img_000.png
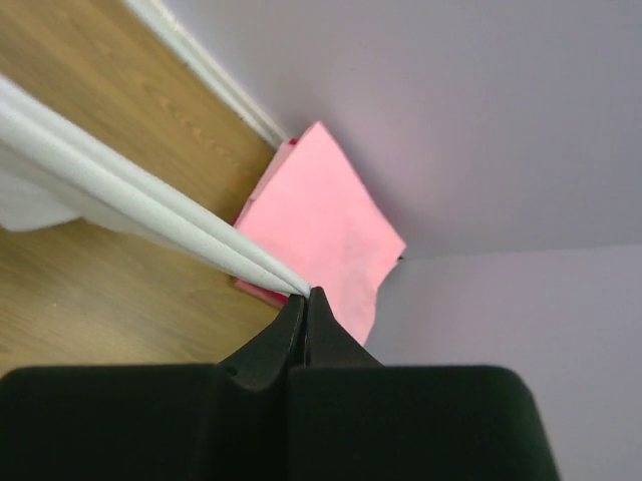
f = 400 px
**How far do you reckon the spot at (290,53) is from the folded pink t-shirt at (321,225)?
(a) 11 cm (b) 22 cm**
b

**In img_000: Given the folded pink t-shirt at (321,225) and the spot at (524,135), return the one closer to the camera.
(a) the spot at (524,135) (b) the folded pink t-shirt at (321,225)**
a

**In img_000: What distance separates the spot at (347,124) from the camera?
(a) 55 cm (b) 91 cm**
a

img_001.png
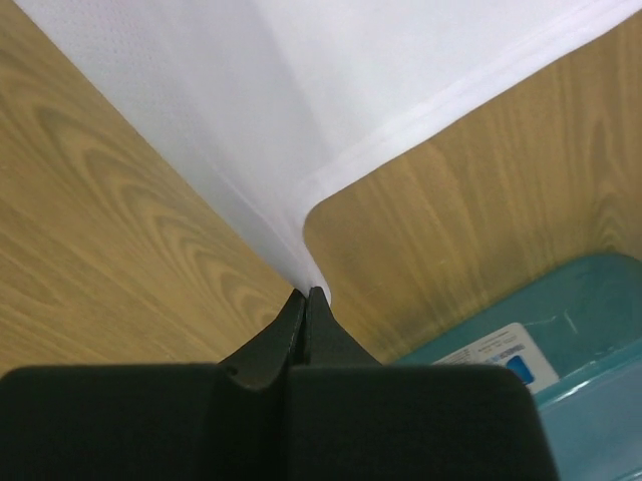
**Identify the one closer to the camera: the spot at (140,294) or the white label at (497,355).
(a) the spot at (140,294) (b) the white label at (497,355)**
a

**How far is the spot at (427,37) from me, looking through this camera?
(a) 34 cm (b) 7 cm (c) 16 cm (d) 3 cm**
c

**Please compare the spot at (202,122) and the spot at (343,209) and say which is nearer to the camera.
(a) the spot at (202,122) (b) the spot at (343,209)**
a

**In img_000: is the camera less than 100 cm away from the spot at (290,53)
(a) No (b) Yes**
b

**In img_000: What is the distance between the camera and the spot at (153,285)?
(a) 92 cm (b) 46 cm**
b

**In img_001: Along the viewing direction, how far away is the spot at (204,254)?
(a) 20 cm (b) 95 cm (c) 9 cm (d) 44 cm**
a

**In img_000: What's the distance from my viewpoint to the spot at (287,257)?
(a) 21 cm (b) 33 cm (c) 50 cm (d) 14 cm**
c

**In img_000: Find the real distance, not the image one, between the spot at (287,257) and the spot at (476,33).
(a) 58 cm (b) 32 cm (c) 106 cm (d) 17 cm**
b

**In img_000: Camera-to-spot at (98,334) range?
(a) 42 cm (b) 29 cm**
a

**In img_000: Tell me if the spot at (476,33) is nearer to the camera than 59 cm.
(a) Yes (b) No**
a

